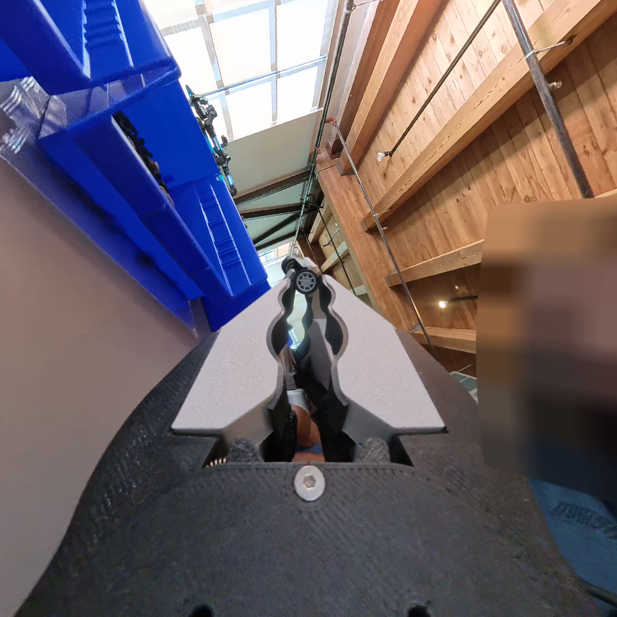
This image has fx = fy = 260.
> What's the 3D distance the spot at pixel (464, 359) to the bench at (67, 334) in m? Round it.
5.0 m
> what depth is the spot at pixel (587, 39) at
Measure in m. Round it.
1.7 m
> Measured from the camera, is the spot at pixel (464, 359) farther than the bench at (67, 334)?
Yes
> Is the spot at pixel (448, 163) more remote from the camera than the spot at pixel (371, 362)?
Yes
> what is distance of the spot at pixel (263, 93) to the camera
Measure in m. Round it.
3.4 m
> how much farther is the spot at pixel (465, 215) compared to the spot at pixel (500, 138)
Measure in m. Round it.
0.7 m
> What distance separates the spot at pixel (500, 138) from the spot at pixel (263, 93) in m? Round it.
2.9 m
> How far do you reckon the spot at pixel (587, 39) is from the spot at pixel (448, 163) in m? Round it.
1.4 m
